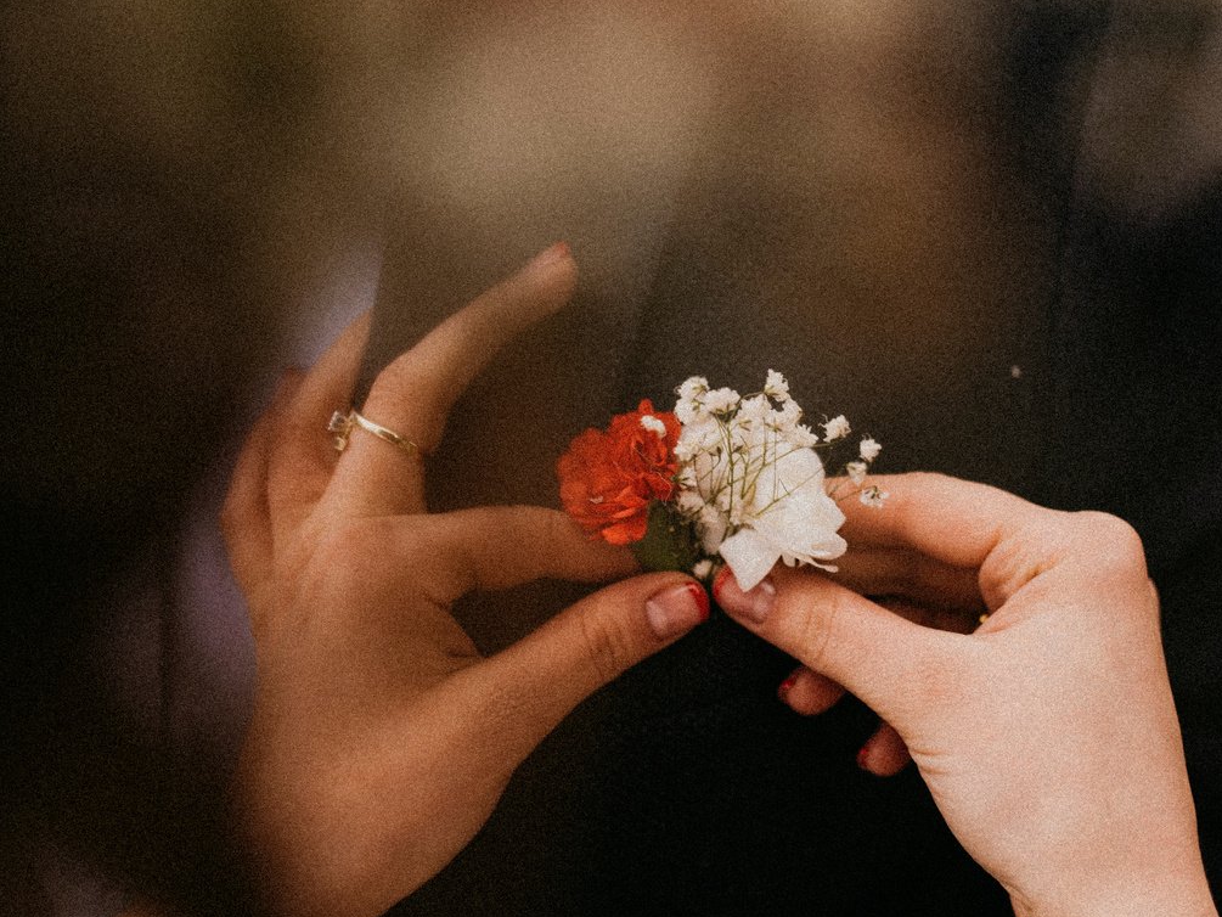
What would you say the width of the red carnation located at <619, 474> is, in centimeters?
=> approximately 3.0 cm
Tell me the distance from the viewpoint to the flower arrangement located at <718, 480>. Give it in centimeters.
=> approximately 30.2 cm
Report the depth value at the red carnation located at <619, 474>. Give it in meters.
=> approximately 0.299 m
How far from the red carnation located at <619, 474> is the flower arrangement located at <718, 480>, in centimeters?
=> approximately 2.1 cm
